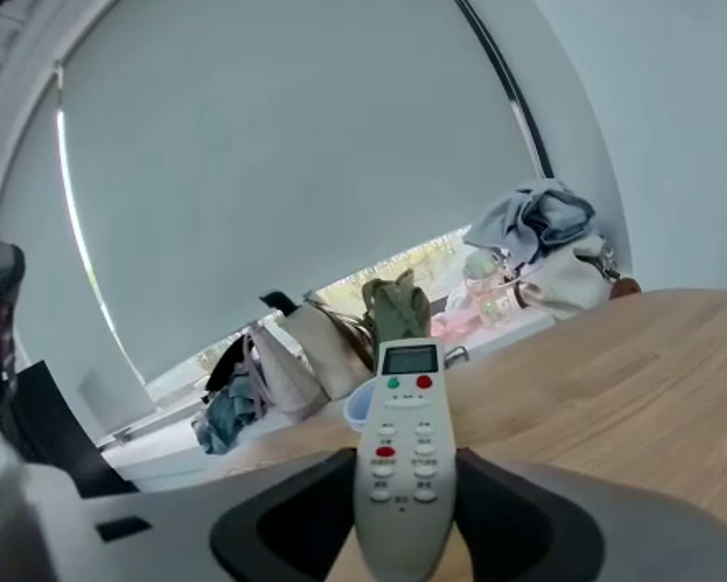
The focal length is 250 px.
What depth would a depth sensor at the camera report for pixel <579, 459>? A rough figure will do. 13cm
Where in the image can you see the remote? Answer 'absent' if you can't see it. <401, 467>
